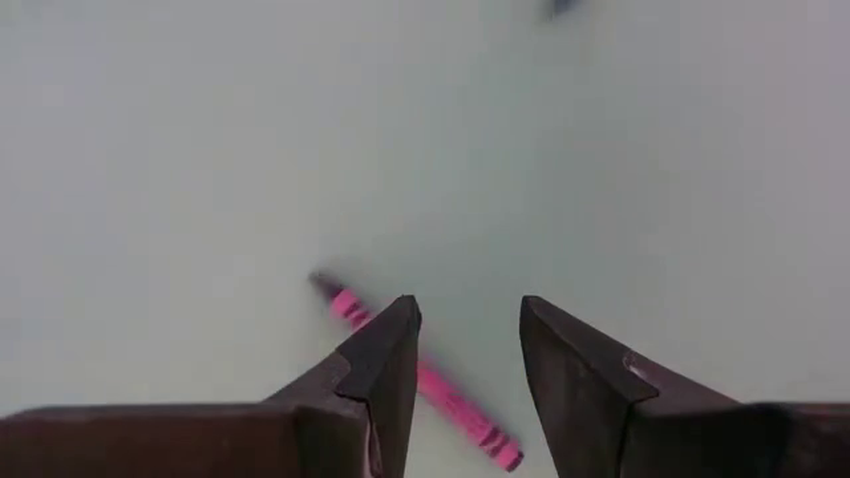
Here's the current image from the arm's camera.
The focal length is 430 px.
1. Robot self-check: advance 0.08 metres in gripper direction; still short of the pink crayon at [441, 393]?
no
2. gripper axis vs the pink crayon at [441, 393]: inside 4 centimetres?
no
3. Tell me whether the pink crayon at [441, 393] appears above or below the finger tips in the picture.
below
